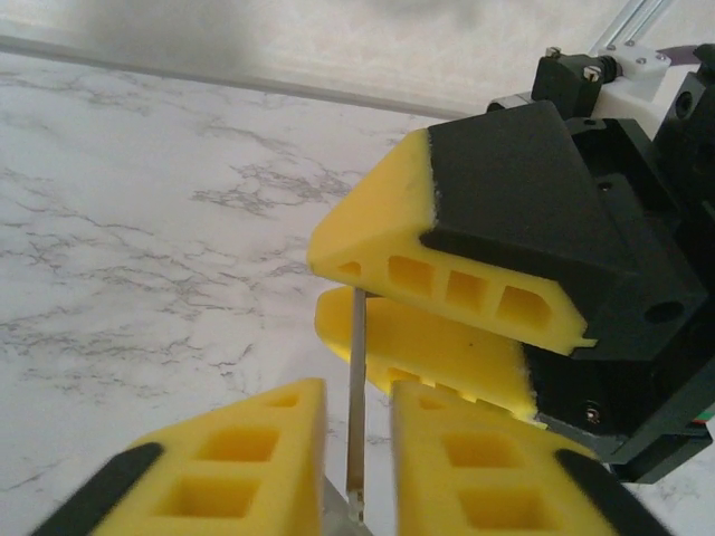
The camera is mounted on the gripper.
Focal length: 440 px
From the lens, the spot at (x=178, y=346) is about 27 centimeters away.
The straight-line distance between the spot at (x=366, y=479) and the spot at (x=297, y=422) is 22 centimeters.
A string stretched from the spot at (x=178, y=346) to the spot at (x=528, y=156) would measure 24 centimeters.
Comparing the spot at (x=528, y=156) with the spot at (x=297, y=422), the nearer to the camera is the spot at (x=297, y=422).
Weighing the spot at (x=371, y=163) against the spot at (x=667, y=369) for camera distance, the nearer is the spot at (x=667, y=369).
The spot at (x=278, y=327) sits 30 centimeters from the camera.
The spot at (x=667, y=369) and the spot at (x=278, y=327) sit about 25 centimeters from each other.
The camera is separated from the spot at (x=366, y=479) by 26 centimeters.
